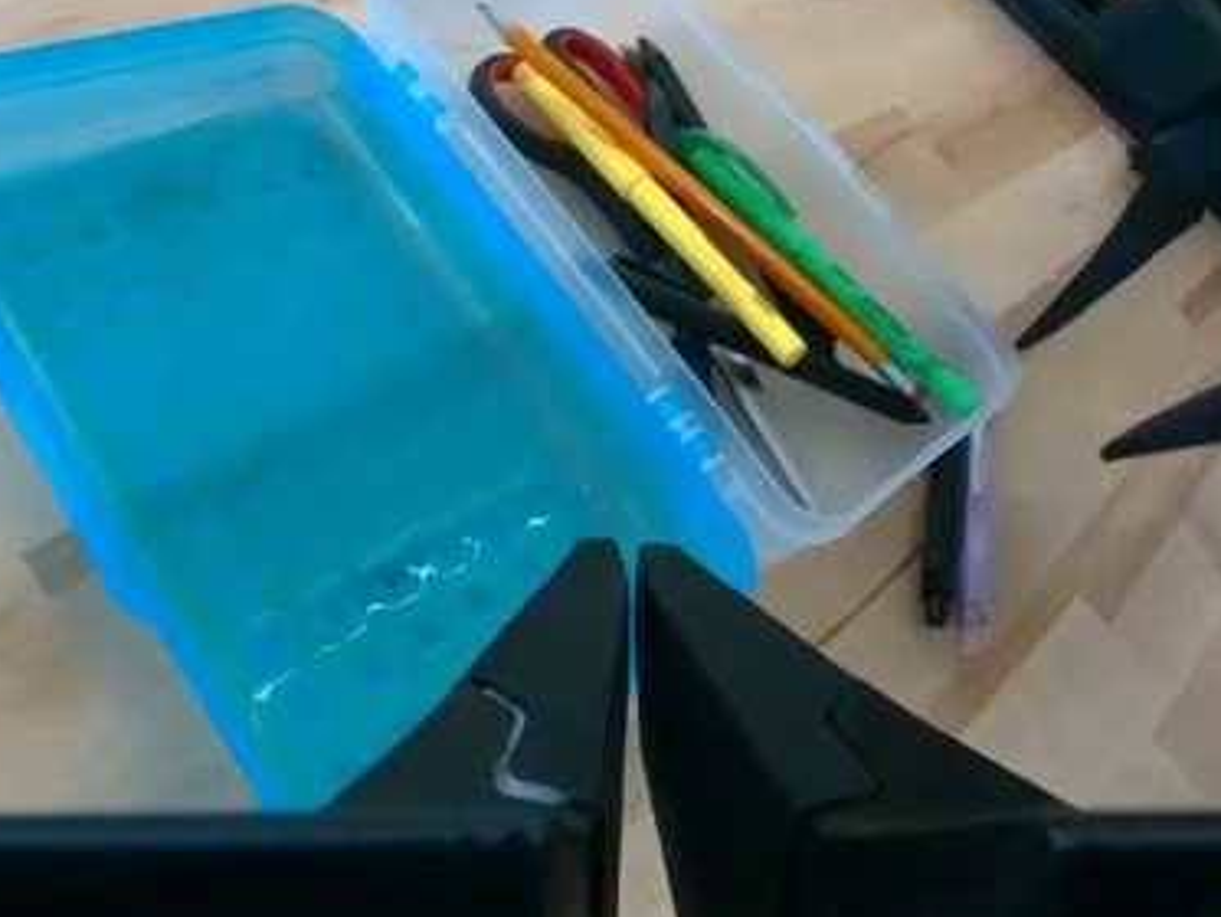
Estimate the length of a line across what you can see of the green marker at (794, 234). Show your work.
True span ≈ 13.6 cm
Edges: (682, 129), (976, 404)
Span in the image = √((976 − 682)² + (404 − 129)²) = 403 px
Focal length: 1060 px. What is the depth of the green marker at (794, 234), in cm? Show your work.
Depth = focal length × true span ÷ span in the image = 1060 × 13.6 ÷ 403 = 35.8 cm
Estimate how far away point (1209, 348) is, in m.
0.482
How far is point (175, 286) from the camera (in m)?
0.287
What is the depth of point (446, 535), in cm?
28.0
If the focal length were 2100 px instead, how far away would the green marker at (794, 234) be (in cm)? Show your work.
Depth = focal length × true span ÷ span in the image = 2100 × 13.6 ÷ 403 = 70.9 cm
